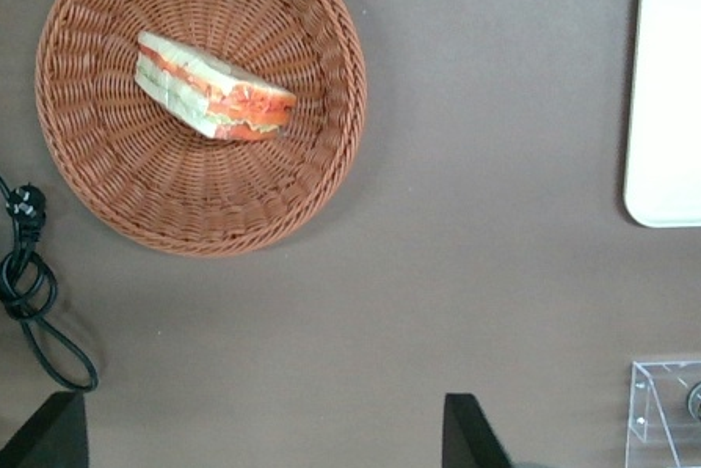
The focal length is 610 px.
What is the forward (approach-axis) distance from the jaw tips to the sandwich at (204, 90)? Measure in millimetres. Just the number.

335

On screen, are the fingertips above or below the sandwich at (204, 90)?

below

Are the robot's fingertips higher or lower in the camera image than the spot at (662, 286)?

lower

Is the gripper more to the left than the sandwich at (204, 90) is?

no

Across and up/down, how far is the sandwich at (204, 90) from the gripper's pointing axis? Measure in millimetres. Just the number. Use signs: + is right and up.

[-73, 90]

